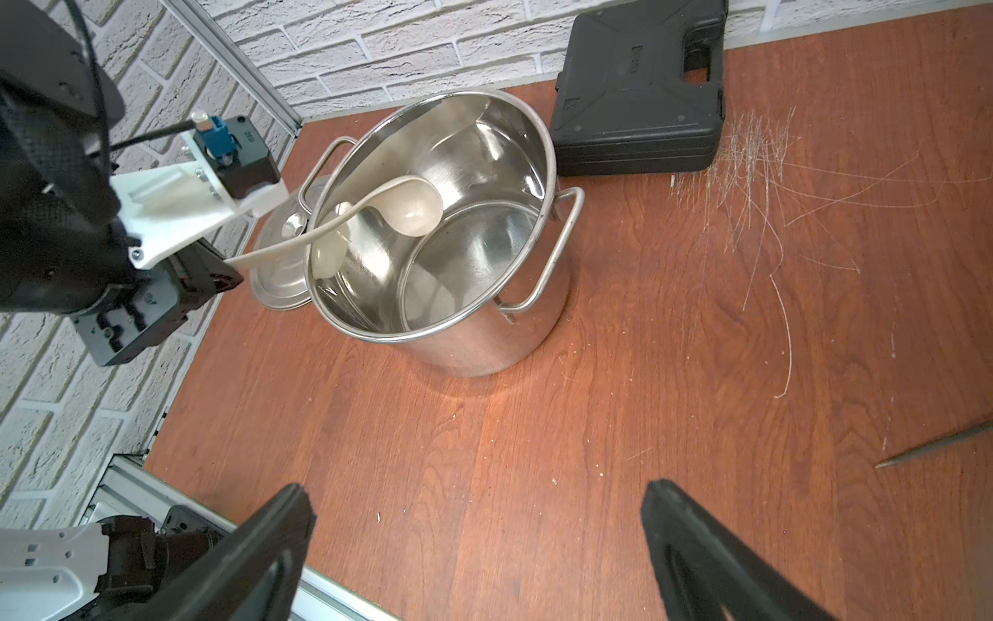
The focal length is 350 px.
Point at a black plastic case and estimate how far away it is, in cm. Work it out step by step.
Location: (632, 119)
Opposite edges: (556, 87), (722, 87)
Size in pixels = 722 - 556 = 166 px
Physical size ≈ 18.9 cm
Distance from the camera = focal length · physical size / size in pixels = 350 · 18.9 / 166 = 39.8 cm
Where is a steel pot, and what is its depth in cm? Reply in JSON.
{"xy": [456, 294], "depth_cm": 46.9}
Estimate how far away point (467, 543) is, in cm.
35.6
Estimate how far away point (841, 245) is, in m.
0.34
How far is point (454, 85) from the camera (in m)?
0.65
